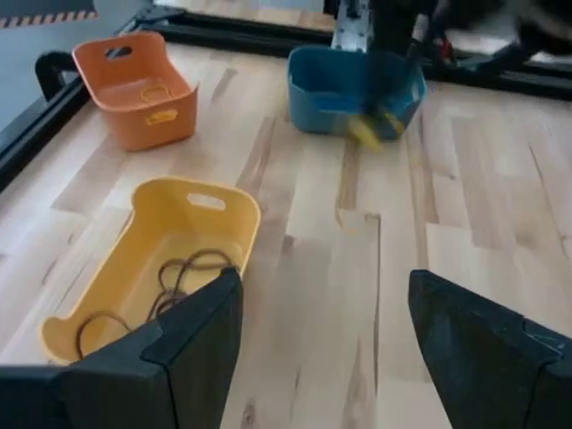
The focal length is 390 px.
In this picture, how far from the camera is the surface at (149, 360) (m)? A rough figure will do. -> About 0.06 metres.
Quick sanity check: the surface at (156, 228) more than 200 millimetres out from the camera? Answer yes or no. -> yes
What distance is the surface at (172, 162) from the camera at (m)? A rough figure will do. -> That's 0.41 metres.
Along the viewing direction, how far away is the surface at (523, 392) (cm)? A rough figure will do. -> It's roughly 6 centimetres from the lens.
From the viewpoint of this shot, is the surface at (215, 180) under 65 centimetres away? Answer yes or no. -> yes
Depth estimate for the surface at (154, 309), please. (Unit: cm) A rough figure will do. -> Close to 29 centimetres.
